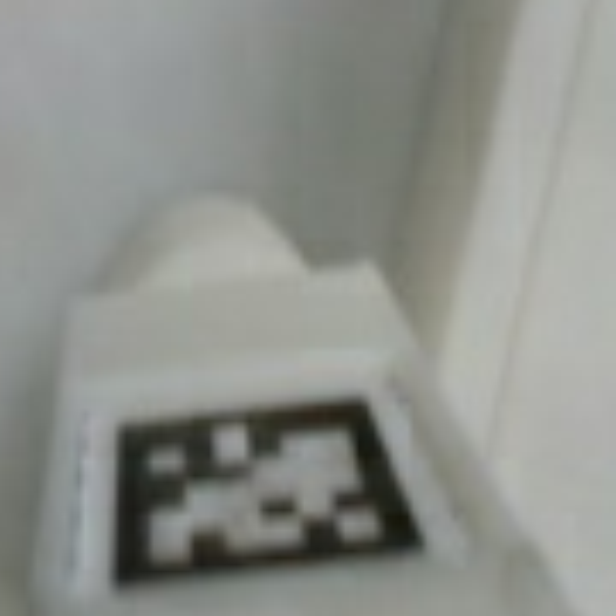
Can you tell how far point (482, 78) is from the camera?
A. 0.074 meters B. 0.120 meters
B
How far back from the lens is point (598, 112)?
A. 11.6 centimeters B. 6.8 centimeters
A
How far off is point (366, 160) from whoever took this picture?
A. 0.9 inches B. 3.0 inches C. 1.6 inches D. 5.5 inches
D
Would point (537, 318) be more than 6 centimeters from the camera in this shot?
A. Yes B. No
A
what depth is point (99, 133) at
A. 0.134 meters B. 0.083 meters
A
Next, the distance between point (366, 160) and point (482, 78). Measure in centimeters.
2.3 centimeters
